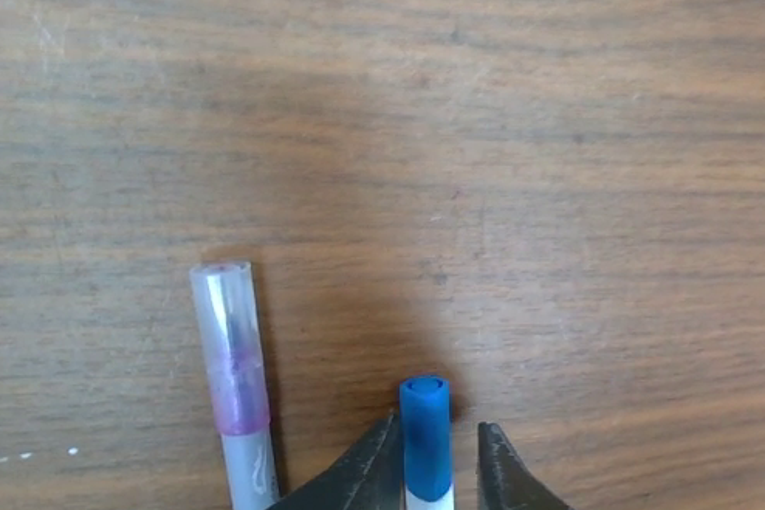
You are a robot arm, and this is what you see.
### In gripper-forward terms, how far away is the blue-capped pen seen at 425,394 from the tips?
About 0.7 centimeters

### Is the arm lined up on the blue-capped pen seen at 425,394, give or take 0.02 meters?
Yes

